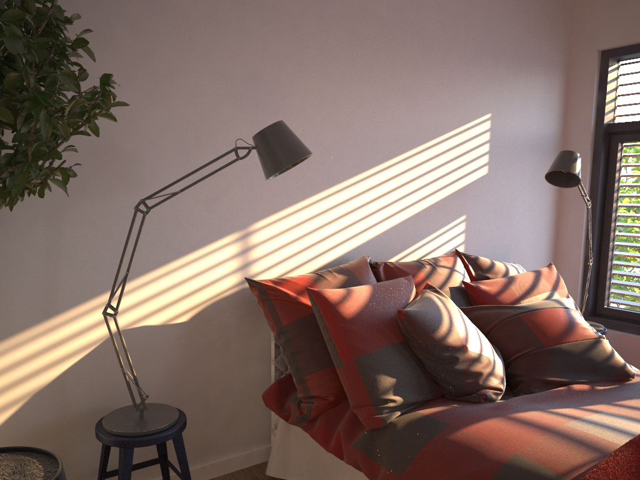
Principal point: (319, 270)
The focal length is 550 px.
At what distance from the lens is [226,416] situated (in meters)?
2.66

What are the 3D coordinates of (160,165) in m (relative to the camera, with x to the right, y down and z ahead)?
(-0.67, -0.44, 2.32)

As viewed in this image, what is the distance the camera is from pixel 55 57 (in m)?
1.65

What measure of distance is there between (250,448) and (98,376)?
870mm

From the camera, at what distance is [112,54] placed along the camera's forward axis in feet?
7.08

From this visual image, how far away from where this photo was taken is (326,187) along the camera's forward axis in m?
2.84

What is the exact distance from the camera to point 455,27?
3.25m

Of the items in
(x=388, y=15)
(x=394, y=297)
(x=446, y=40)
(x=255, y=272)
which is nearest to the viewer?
(x=394, y=297)

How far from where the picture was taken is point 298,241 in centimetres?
278

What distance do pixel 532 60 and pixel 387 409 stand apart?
9.05ft

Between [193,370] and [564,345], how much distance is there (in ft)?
5.50

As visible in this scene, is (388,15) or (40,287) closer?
(40,287)

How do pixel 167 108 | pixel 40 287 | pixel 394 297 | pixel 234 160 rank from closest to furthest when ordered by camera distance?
1. pixel 234 160
2. pixel 40 287
3. pixel 167 108
4. pixel 394 297

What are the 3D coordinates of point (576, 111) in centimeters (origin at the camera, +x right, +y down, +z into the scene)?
(184, -114, 397)

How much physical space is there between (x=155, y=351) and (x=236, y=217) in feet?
2.29

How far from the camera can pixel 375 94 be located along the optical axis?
116 inches

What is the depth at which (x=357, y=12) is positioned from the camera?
282 centimetres

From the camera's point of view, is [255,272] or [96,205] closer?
[96,205]

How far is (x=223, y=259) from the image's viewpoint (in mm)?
2547

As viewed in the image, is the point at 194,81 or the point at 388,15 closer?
the point at 194,81

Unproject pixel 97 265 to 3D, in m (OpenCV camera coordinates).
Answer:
(-0.89, -0.02, 2.22)

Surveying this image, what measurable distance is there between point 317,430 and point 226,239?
0.95 m

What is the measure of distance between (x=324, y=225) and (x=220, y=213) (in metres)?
0.59
